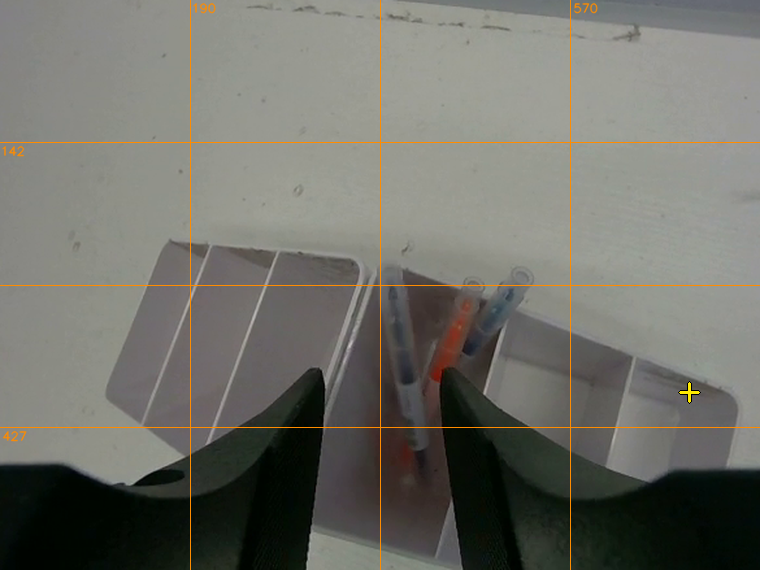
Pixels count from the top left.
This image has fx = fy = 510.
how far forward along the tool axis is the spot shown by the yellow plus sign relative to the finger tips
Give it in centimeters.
3.1 centimeters.
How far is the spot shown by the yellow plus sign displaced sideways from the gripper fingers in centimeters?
Right: 13.3 centimeters.
